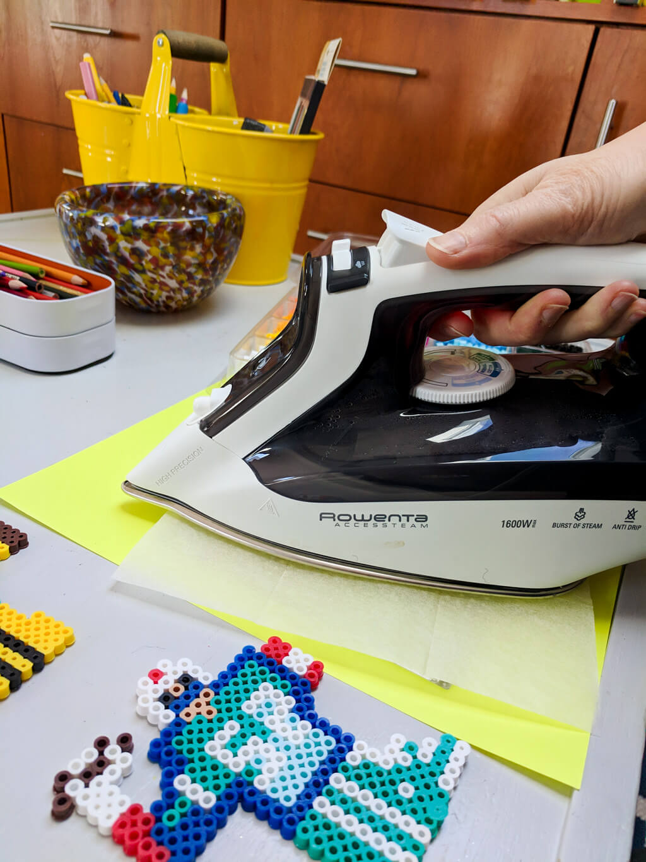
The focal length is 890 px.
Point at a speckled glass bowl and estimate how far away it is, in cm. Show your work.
Pixel: (152, 240)
Edges: (59, 222), (235, 253)
Size in the image = √((235 - 59)² + (253 - 222)²) = 179 px
Real size ≈ 11.7 cm
Distance from the camera = focal length · real size / size in the image = 890 · 11.7 / 179 = 58.2 cm
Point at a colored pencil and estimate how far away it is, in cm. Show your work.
Pixel: (65, 286)
Edges: (40, 279), (93, 292)
Size in the image = √((93 - 40)² + (292 - 279)²) = 55 px
Real size ≈ 3.4 cm
Distance from the camera = focal length · real size / size in the image = 890 · 3.4 / 55 = 55.0 cm
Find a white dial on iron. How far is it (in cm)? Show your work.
Pixel: (462, 376)
Edges: (411, 389), (514, 372)
Size in the image = √((514 - 411)² + (389 - 372)²) = 104 px
Real size ≈ 5.0 cm
Distance from the camera = focal length · real size / size in the image = 890 · 5.0 / 104 = 42.8 cm
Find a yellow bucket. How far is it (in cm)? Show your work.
Pixel: (203, 153)
Edges: (72, 89), (298, 221)
Size in the image = √((298 - 72)² + (221 - 89)²) = 262 px
Real size ≈ 19.4 cm
Distance from the camera = focal length · real size / size in the image = 890 · 19.4 / 262 = 65.9 cm
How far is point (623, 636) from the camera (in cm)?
39.6
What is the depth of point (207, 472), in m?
0.414
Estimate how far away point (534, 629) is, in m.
0.392
